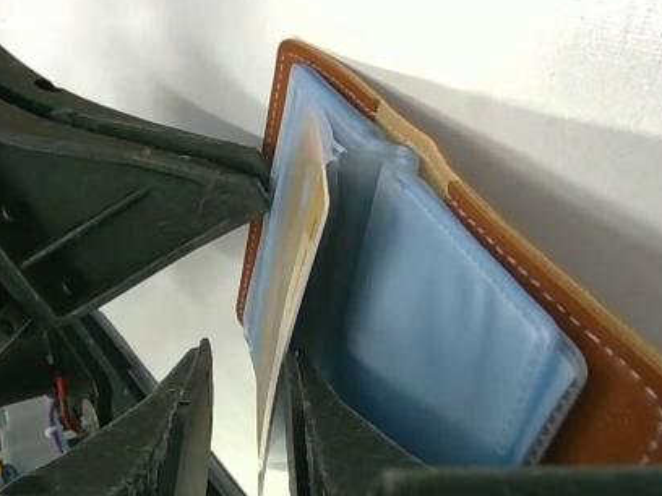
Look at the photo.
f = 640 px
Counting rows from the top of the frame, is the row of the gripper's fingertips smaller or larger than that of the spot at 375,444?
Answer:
Smaller.
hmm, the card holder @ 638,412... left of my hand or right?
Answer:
Right.
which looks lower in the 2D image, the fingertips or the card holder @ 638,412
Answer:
The card holder @ 638,412.
